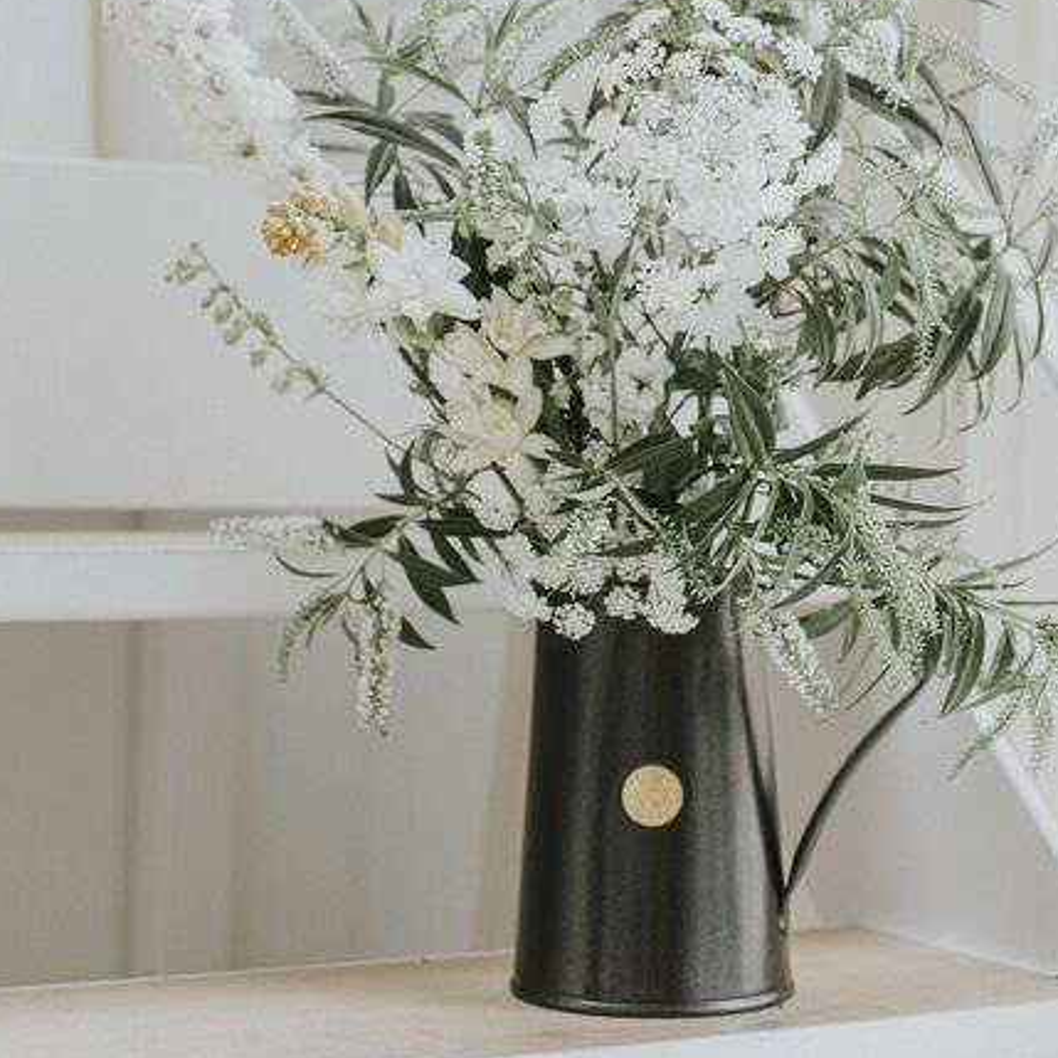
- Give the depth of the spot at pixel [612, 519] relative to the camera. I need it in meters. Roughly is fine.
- The spot at pixel [612, 519] sits about 1.8 m away.
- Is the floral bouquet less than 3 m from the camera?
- yes
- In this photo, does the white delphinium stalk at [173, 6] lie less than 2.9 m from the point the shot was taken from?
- yes
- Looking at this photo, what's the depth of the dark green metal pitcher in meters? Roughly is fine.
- The dark green metal pitcher sits about 1.8 m away.
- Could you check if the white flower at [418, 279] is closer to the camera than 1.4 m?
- no
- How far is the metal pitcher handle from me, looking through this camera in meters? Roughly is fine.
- The metal pitcher handle sits about 1.9 m away.
